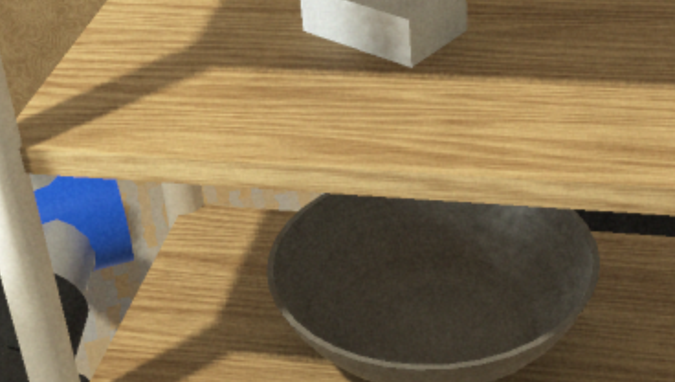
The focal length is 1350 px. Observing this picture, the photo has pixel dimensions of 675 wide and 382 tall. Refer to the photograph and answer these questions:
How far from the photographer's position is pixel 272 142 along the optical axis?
0.514m

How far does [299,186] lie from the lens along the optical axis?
505 millimetres

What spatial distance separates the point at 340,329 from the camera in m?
0.642

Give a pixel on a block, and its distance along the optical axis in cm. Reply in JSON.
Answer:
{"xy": [384, 8], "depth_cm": 55.0}

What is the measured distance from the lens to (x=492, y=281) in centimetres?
66.6

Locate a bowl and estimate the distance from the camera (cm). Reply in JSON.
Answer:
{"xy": [431, 285], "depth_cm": 67.0}
